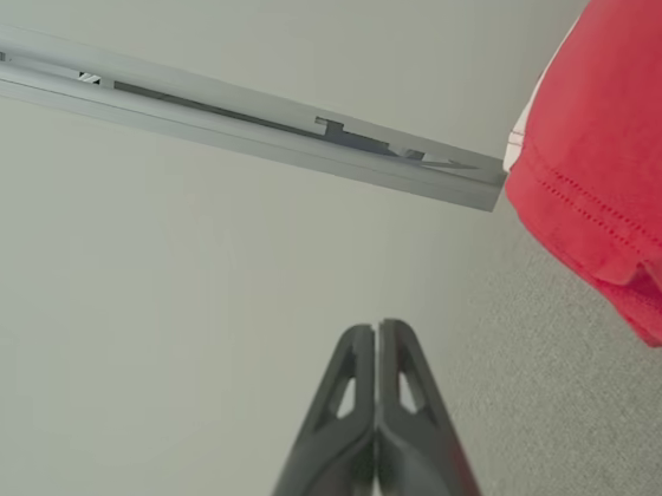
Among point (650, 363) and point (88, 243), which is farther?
point (88, 243)

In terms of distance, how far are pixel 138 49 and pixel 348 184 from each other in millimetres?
287

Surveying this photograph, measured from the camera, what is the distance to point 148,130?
2.384 ft

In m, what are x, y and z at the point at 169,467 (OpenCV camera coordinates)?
(-0.264, 0.357, 0.943)

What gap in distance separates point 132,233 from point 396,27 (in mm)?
418

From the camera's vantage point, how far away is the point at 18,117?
716 mm

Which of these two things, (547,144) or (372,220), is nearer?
(547,144)

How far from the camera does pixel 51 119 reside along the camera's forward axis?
0.719m

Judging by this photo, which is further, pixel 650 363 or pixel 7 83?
pixel 7 83

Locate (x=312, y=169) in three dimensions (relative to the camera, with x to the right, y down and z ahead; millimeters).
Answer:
(-24, -99, 750)

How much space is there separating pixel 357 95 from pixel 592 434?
0.547m

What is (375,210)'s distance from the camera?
772 millimetres

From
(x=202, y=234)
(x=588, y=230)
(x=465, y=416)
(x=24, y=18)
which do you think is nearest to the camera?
(x=588, y=230)

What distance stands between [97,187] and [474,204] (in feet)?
1.582

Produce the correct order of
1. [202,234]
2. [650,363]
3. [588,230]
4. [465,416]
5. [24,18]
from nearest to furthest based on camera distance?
[588,230]
[650,363]
[465,416]
[24,18]
[202,234]

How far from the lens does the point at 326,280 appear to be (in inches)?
31.94

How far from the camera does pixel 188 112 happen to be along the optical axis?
28.54 inches

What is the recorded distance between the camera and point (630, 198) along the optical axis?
15.9cm

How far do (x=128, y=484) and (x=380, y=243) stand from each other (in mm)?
589

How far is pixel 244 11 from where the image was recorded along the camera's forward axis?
0.674 m

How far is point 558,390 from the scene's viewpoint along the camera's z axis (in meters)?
0.282

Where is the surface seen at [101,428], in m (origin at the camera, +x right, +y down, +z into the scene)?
(-0.357, 0.280, 0.908)

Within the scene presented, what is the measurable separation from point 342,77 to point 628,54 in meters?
0.560
